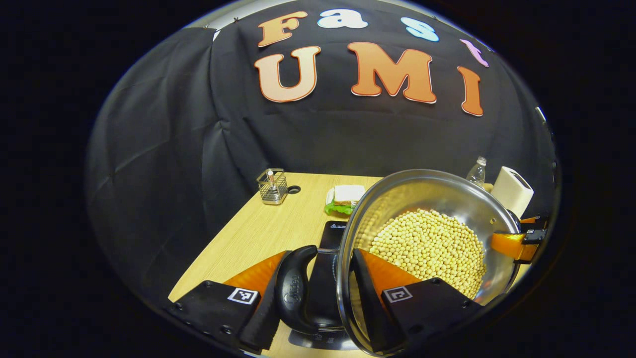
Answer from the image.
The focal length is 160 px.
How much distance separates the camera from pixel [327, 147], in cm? Approx. 65.4 centimeters
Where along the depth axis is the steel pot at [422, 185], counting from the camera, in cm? Approx. 19.5 centimeters
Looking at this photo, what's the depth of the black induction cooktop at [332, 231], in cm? Approx. 32.4 centimeters
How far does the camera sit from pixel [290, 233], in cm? Approx. 37.1 centimeters
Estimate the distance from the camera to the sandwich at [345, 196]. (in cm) Approx. 45.7 centimeters
